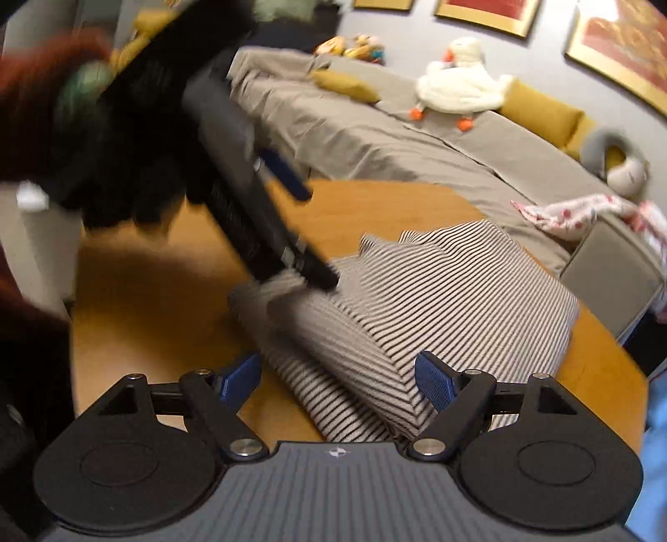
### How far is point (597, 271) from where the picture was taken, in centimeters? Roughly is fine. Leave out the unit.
54

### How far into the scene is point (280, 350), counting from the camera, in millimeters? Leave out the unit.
177

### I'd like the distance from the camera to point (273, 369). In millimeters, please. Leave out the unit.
184

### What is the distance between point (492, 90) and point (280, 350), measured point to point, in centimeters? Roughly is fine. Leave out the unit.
170

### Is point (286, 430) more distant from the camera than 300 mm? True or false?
False.

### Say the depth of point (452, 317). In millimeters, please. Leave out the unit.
209

